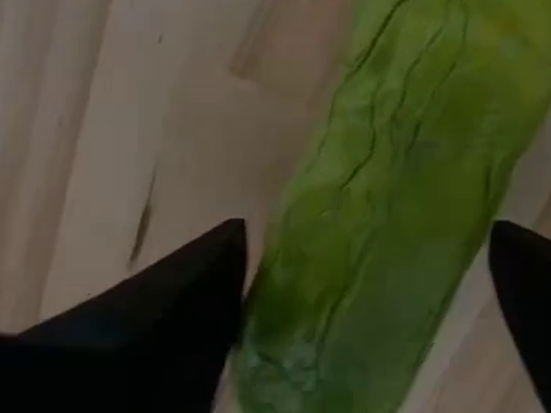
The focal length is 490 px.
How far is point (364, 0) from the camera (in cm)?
9.0
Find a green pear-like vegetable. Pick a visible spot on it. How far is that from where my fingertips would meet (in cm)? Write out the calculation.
Where the fingertips would meet: at (377, 246), depth ≈ 11.0 cm
Green pear-like vegetable: at (412, 172), depth ≈ 8.7 cm
Ahead = object depth − fingertip depth = 8.7 − 11.0 = -2.3 cm
Right of the fingertips ≈ 0.4 cm
Down from the fingertips ≈ -1.7 cm
Straight-line distance = √(ahead² + right² + down²) = √((-2.3)² + 0.4² + (-1.7)²) = 2.9 cm
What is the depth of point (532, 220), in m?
0.11
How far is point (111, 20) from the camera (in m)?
0.11
